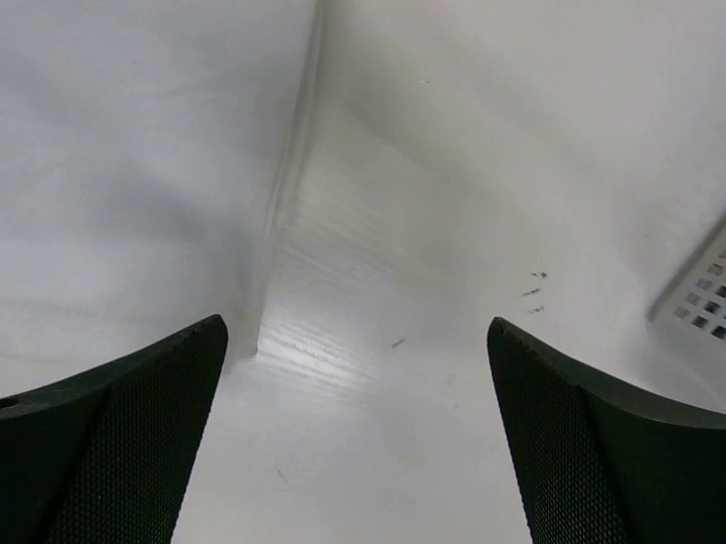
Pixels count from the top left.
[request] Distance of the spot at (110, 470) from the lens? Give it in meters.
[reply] It's 0.084 meters away.
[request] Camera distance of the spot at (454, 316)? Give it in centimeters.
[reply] It's about 23.5 centimeters away.
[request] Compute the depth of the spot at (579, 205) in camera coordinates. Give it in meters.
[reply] Around 0.232 meters.
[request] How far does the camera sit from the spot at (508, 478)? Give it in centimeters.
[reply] Close to 31.5 centimeters.
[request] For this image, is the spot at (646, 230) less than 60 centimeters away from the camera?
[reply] yes
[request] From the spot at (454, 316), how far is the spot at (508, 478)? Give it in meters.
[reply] Straight line: 0.157 meters.
